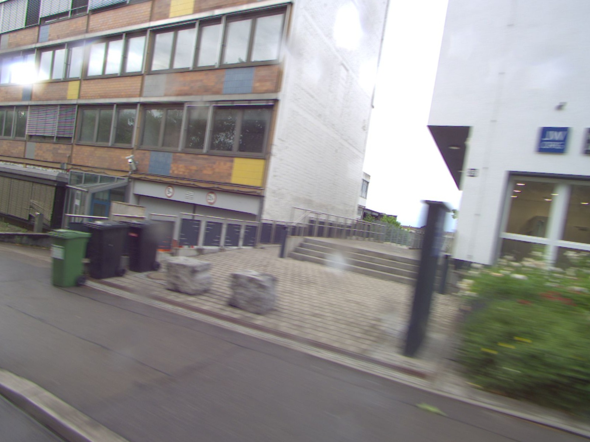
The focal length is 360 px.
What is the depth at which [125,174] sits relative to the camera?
16650 millimetres

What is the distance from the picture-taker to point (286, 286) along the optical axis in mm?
7658

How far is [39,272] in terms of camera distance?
6.78 meters

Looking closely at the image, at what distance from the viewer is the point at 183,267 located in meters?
6.35

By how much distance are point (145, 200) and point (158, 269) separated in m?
10.1

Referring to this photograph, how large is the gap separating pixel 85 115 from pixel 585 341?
21.8 m

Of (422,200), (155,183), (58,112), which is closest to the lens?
(422,200)

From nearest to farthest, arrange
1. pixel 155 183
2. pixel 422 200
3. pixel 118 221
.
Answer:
pixel 422 200 < pixel 118 221 < pixel 155 183

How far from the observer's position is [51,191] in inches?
729

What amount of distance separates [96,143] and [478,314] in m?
18.6

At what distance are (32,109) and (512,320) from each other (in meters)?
25.6

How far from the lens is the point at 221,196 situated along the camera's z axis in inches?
558

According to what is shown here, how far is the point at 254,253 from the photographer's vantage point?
11.4 metres

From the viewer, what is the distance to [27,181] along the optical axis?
64.7 ft

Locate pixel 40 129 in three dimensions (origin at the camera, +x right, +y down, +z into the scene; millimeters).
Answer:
(-14698, -5085, 20279)

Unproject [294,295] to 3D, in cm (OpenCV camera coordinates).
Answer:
(-2, 138, 697)

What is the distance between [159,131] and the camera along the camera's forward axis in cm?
1746

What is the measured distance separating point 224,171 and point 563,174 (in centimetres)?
1042

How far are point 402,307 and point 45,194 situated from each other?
19618 mm

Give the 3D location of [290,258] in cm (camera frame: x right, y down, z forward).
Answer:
(-16, 112, 1126)

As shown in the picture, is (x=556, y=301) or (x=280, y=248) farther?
(x=280, y=248)

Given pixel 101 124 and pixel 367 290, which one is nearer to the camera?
pixel 367 290
